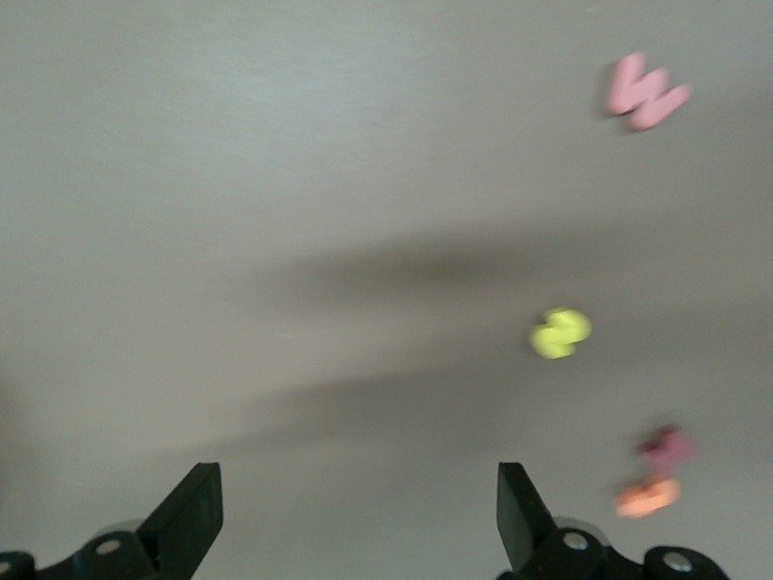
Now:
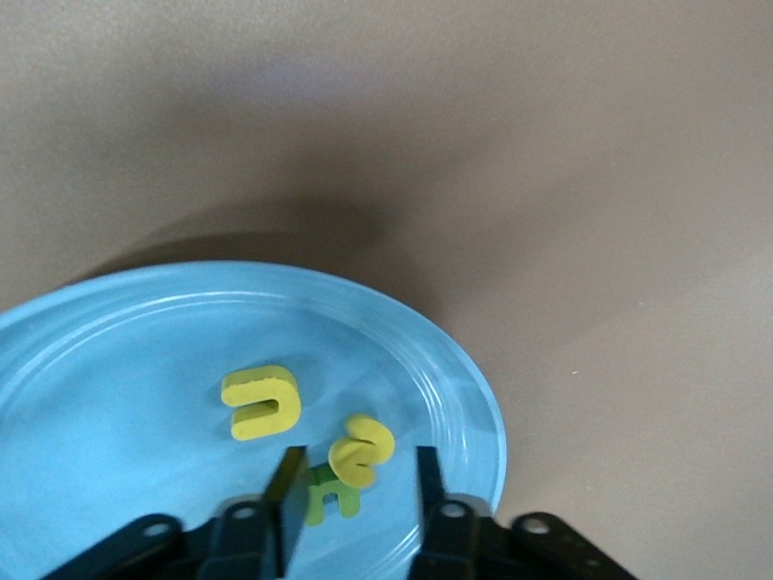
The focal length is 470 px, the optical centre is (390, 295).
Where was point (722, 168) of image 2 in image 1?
[179, 365]
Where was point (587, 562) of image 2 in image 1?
on the gripper
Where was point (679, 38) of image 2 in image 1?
[124, 272]
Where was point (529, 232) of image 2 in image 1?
[22, 363]
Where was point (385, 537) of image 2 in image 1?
out of view
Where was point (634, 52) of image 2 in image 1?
[91, 272]
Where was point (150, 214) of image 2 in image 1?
out of view
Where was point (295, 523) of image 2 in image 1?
on the gripper
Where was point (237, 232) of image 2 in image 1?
out of view
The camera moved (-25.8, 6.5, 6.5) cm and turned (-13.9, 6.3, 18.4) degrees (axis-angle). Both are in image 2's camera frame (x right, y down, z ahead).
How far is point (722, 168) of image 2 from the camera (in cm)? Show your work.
In image 1: (179, 365)
Lens distortion: small
Without the rotation = (179, 365) rotated by (13.9, -6.3, -18.4) degrees = (137, 326)
Shift in x = 137 − 722 = -585 px
Pixels from centre = 137 − 390 = -253 px
Depth = (focal length × move right − pixels from centre × move ahead) ÷ shift = (470 × (-25.8) − (-253) × 6.5) ÷ (-585) = (-12126 − (-1644.5)) ÷ (-585) = -10481.5 ÷ (-585) = 17.9 cm
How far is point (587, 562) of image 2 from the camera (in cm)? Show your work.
In image 1: it moves with the camera, so can't triangulate
Depth by eye ≈ 9.5 cm
